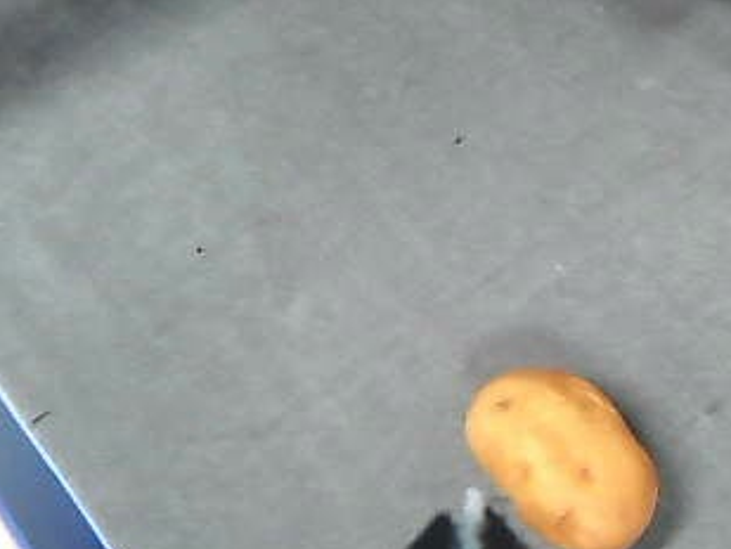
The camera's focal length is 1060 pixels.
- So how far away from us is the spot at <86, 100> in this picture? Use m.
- About 0.586 m.
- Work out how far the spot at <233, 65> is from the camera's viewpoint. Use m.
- About 0.588 m.
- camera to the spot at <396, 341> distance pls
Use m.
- About 0.512 m.
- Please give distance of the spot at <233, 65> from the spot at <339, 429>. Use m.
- About 0.214 m.
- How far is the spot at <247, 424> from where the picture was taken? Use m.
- About 0.501 m.
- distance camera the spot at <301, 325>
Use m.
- About 0.520 m.
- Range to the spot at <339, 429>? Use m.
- About 0.496 m.
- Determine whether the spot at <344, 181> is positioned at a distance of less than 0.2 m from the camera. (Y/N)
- N.
